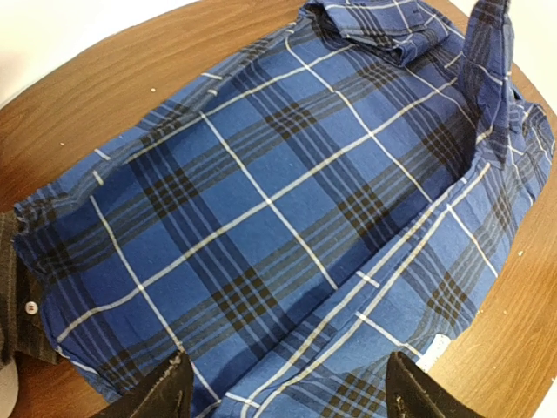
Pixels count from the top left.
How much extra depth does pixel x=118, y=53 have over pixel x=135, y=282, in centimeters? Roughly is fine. 7 centimeters
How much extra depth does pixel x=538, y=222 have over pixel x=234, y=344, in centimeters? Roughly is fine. 9 centimeters
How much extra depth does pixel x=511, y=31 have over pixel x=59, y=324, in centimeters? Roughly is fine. 3 centimeters
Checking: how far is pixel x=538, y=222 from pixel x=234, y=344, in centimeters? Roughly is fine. 39 centimeters
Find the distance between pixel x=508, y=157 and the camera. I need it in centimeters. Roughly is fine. 27 centimeters
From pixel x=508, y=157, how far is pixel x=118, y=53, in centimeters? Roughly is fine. 48 centimeters
